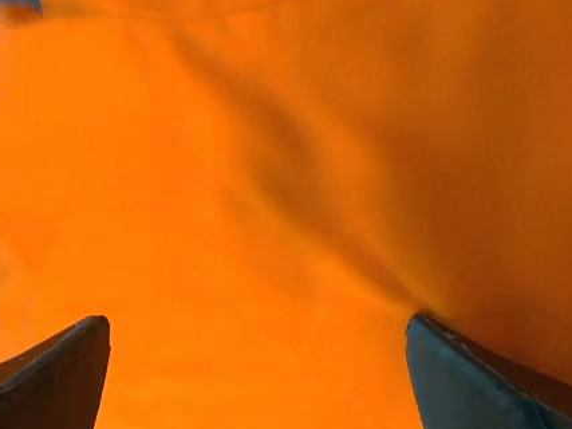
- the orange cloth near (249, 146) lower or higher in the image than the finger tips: higher
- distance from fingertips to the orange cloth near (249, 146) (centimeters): 5.8
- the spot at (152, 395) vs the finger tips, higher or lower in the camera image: lower
